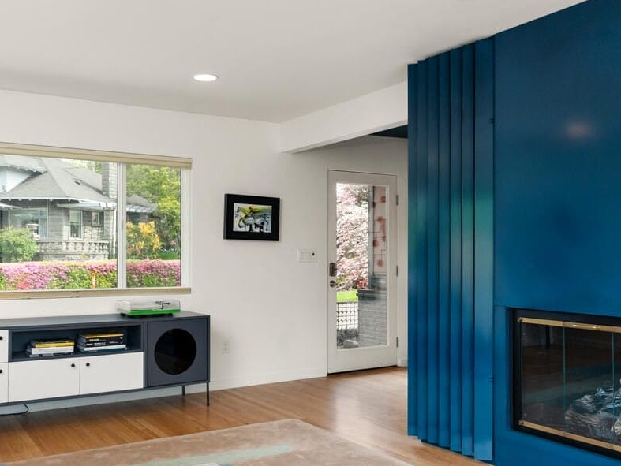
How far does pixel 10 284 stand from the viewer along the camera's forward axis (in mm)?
4560

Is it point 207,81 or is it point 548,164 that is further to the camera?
point 207,81

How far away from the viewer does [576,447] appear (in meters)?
3.23

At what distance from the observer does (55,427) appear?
418 cm

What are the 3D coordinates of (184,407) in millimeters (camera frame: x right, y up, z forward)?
(-984, -1358, 4830)

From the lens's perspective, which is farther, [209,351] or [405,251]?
[405,251]

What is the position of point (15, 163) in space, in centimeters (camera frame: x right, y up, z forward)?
(-223, 52, 466)

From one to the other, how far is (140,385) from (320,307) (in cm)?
211

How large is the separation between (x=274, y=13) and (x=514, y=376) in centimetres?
233

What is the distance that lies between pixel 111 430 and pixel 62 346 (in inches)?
27.3

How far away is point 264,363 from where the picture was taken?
575 centimetres

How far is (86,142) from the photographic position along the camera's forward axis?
4.91 meters

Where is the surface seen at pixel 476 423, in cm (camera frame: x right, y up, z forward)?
(94, -110, 371)

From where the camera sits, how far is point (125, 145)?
201 inches

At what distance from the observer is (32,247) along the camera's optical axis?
4697mm

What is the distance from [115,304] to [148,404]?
2.74 feet

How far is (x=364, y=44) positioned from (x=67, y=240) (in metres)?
2.72

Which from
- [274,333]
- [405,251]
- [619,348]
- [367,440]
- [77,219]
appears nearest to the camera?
[619,348]

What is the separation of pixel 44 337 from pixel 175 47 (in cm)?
234

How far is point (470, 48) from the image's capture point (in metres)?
3.86

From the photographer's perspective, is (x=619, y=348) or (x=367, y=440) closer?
(x=619, y=348)

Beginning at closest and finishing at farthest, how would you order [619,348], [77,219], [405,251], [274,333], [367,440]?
[619,348], [367,440], [77,219], [274,333], [405,251]

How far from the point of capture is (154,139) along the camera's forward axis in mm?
5239
